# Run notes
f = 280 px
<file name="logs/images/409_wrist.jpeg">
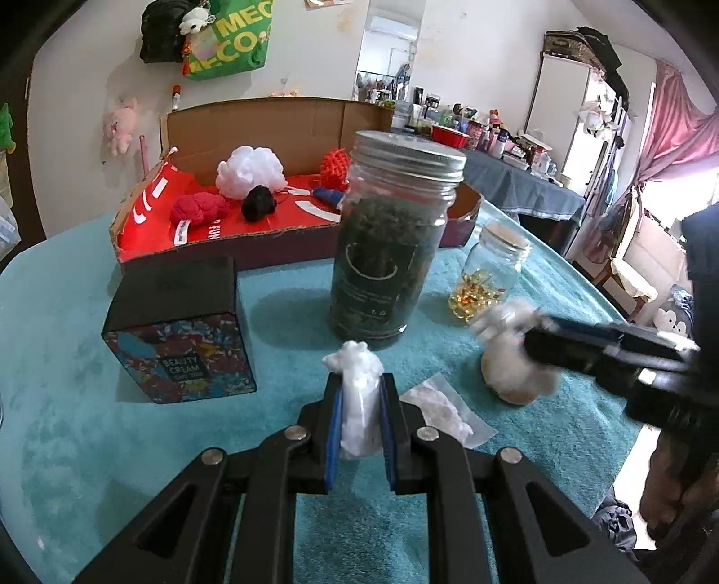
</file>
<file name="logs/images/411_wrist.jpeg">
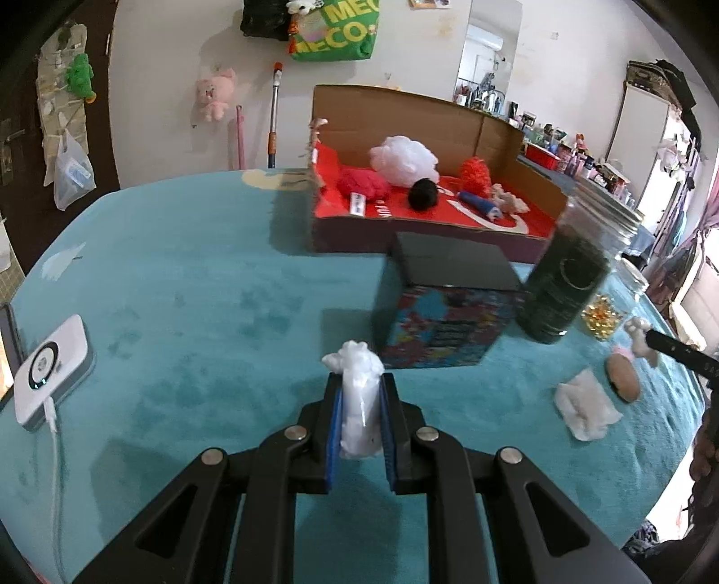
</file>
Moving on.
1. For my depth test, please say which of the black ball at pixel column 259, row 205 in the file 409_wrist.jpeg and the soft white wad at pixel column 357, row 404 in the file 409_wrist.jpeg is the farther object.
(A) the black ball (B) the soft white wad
A
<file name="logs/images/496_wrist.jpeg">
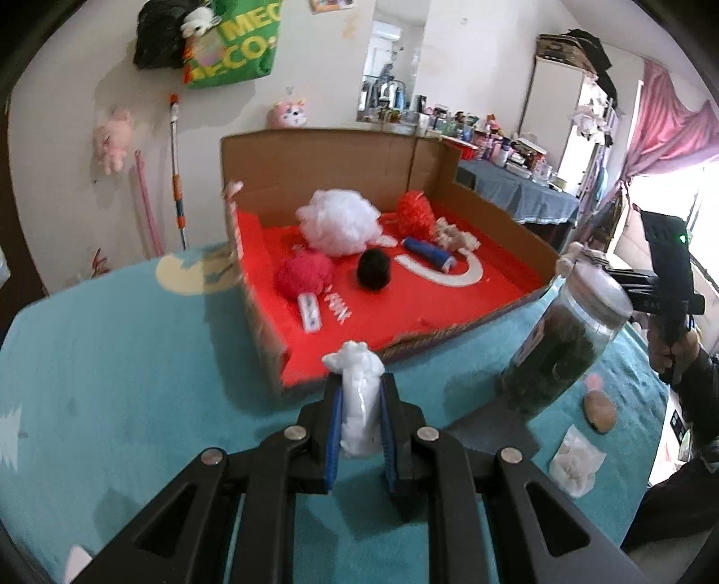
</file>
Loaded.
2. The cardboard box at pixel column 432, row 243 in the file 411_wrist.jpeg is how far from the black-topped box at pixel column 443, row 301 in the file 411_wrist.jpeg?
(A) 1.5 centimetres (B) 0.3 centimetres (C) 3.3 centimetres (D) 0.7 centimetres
C
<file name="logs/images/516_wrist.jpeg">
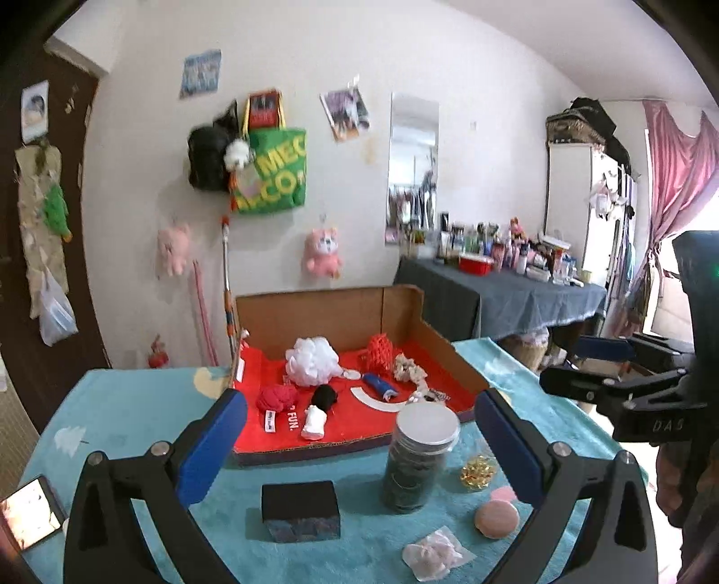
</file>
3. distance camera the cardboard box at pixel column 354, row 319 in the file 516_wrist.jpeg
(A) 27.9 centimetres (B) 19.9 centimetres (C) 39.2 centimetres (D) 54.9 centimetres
D
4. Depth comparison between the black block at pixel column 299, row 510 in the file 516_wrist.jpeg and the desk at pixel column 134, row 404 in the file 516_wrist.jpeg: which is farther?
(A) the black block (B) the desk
B
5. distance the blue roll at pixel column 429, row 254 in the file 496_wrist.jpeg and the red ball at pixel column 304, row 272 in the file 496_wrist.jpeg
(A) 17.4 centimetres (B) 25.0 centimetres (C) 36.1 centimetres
A
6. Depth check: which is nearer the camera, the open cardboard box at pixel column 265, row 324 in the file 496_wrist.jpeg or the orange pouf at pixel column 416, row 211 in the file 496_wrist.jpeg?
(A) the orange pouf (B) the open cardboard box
B
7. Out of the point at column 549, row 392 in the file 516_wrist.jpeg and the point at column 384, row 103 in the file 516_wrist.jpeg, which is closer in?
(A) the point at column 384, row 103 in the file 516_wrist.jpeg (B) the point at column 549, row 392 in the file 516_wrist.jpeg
B
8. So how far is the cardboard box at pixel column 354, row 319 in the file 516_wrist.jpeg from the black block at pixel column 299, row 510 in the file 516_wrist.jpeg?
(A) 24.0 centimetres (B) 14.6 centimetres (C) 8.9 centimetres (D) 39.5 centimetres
D
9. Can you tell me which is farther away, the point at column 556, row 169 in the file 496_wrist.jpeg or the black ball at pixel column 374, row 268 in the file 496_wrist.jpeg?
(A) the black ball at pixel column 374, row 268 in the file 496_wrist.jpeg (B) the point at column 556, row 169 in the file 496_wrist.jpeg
B
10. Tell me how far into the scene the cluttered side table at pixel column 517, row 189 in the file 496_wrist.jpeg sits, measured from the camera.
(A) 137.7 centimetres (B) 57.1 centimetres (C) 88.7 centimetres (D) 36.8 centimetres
C
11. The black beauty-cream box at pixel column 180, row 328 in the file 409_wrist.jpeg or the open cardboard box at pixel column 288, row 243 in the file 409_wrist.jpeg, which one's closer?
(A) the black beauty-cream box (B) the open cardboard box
A
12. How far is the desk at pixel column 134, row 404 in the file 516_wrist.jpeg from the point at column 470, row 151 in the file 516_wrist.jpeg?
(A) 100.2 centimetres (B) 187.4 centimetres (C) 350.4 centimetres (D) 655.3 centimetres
B
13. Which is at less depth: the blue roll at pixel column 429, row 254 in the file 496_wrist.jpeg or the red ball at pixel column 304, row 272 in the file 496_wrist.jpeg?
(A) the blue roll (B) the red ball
B
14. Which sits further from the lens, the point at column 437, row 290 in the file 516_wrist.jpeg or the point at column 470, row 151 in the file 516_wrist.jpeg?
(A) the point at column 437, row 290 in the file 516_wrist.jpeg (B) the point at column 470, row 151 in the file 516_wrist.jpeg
B
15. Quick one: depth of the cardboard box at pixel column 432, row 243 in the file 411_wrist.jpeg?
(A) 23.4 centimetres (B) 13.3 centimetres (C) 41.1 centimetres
B
